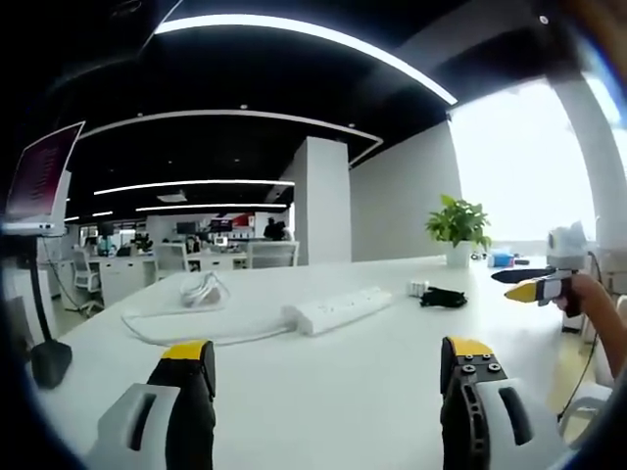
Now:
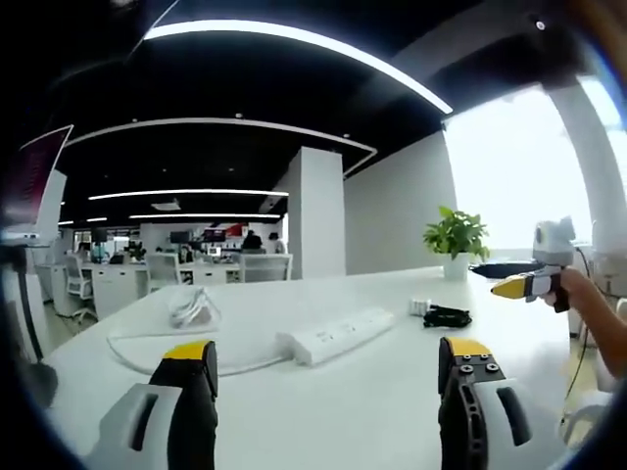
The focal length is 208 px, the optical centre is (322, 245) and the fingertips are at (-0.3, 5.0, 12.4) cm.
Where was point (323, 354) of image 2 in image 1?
[324, 325]
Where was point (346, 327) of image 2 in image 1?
[346, 302]
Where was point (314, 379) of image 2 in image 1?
[316, 350]
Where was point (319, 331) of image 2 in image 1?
[320, 304]
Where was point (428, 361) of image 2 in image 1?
[424, 341]
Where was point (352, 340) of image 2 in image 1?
[352, 313]
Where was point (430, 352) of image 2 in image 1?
[427, 332]
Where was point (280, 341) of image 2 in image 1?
[285, 316]
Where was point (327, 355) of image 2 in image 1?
[328, 326]
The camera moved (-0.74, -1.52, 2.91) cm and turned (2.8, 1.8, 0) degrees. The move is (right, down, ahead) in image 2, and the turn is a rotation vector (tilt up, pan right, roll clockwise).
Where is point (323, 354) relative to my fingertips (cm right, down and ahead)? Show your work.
In image 1: (324, 325)
Lens distortion: too large to triangulate
Depth ≈ 24.6 cm
Right of the camera ≈ 0.1 cm
Down from the camera ≈ 14.4 cm
From the fingertips = (right, down, depth) - fingertips = (0.1, 14.4, 24.6) - (-0.3, 5.0, 12.4) = (0.4, 9.4, 12.2) cm
Would closing now pinch that exact spot? no
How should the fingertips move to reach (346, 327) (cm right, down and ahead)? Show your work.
In image 1: (346, 302)
Lens distortion: too large to triangulate
Depth ≈ 31.0 cm
Right of the camera ≈ 3.7 cm
Down from the camera ≈ 13.0 cm
From the fingertips = (right, down, depth) - fingertips = (3.7, 13.0, 31.0) - (-0.3, 5.0, 12.4) = (4.0, 8.0, 18.6) cm
Would closing now pinch that exact spot? no
